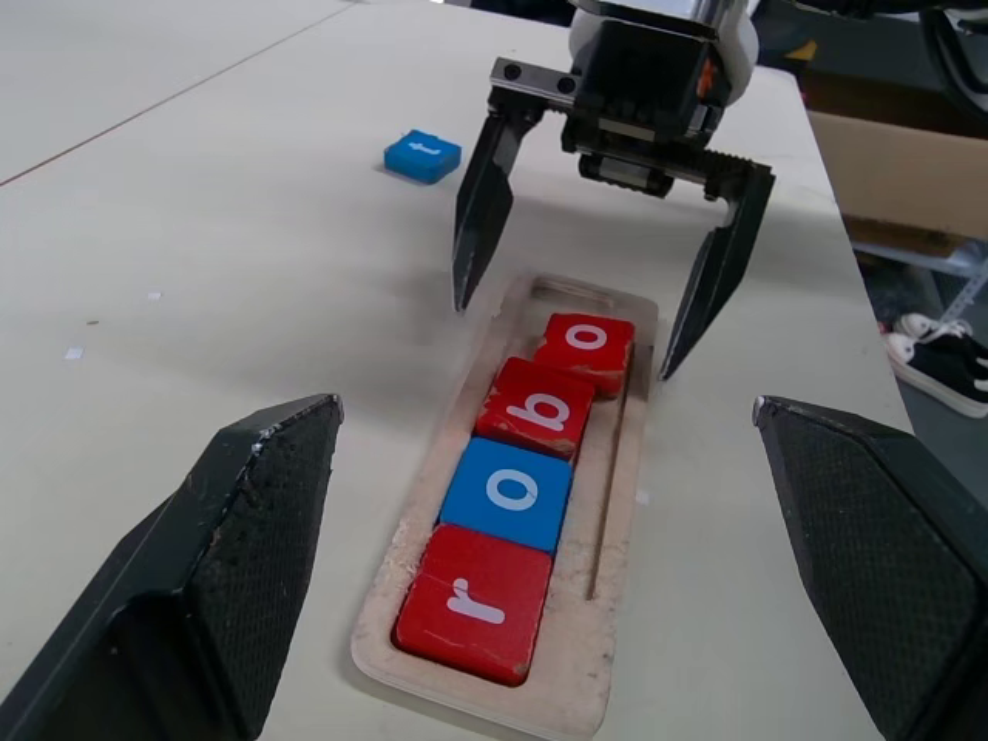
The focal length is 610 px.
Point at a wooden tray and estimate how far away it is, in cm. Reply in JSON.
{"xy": [561, 703], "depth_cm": 13.5}
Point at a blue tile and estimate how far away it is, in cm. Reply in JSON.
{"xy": [510, 493], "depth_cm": 16.9}
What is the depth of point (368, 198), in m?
0.29
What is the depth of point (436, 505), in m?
0.17
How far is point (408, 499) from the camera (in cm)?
17.4
